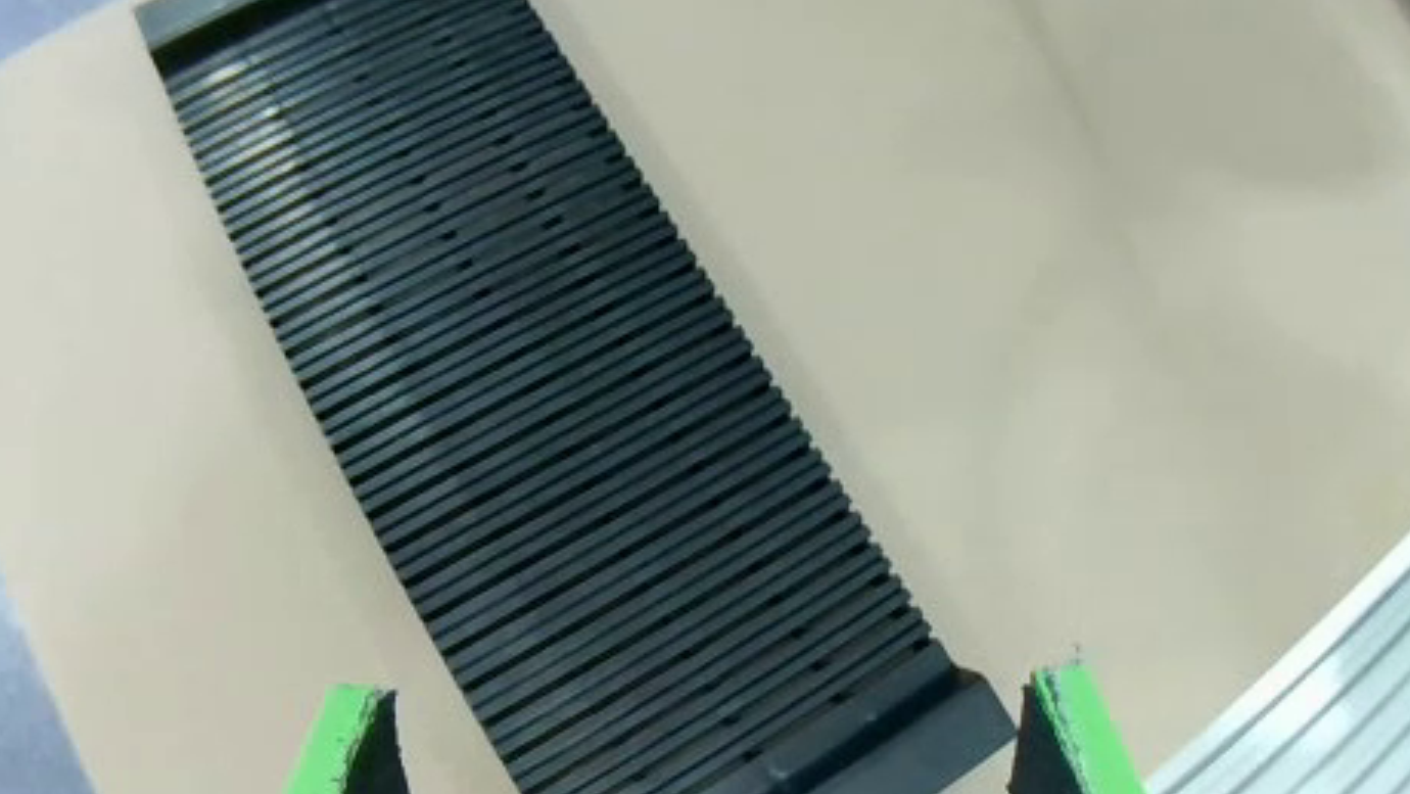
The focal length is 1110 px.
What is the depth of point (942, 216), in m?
0.540
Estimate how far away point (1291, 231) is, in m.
0.576
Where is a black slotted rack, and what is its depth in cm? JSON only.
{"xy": [706, 682], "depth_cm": 43.1}
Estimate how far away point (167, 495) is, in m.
0.440
